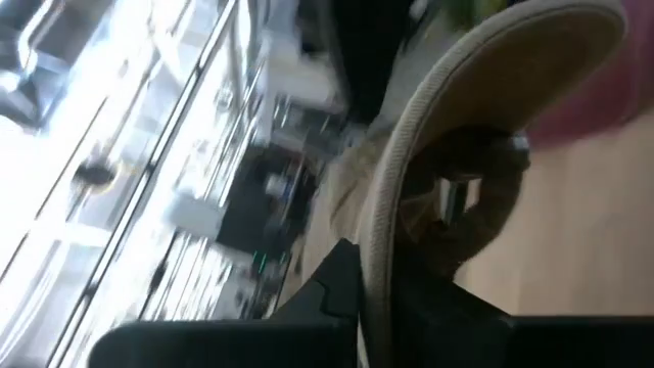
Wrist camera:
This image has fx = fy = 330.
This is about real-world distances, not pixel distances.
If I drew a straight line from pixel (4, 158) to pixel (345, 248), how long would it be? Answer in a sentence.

From pixel (4, 158) to pixel (345, 248) it is 3.82m.

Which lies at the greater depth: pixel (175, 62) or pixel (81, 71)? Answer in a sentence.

Given pixel (175, 62) and pixel (81, 71), the farther one from the lens is pixel (175, 62).

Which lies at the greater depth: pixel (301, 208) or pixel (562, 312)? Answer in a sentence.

Between pixel (301, 208) and pixel (562, 312), the more distant from the lens is pixel (301, 208).

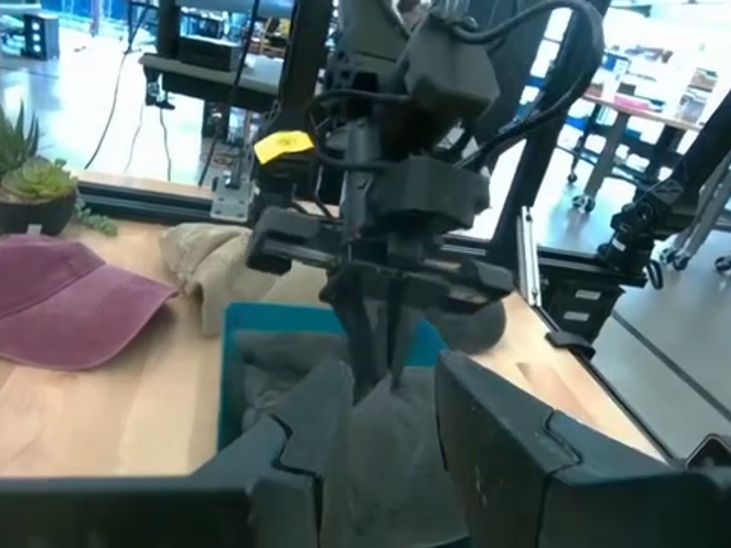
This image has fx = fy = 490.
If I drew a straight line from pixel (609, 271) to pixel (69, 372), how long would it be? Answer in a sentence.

From pixel (609, 271) to pixel (69, 372) it is 0.82m.

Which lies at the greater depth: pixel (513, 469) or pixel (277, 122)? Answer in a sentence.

Given pixel (513, 469) and pixel (277, 122), the farther one from the lens is pixel (277, 122).

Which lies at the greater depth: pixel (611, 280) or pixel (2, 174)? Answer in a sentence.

Between pixel (611, 280) and pixel (2, 174), the more distant from the lens is pixel (611, 280).

